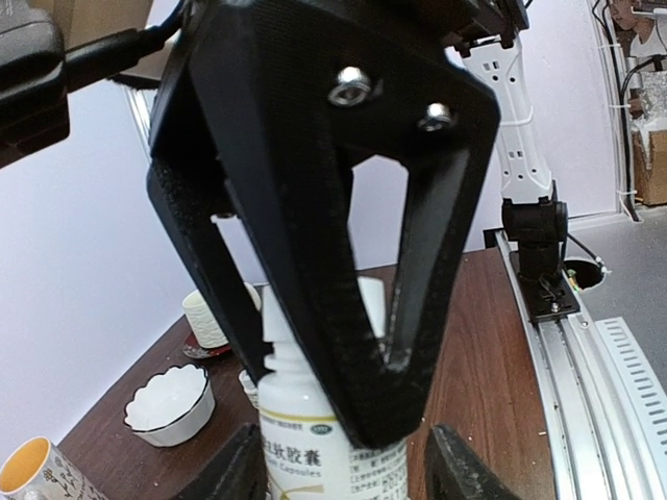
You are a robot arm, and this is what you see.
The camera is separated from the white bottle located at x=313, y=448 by 0.06 m.
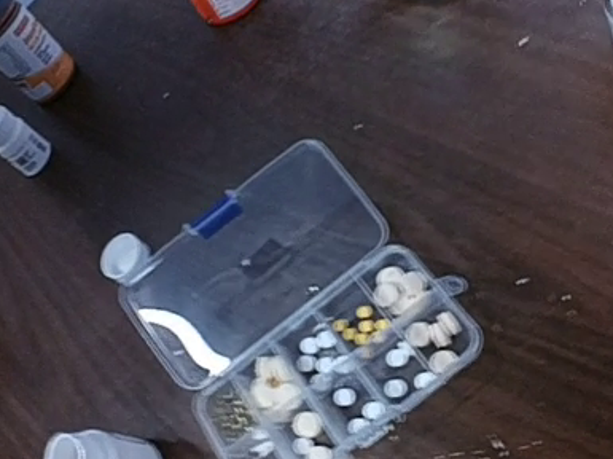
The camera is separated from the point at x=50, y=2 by 0.56 m.
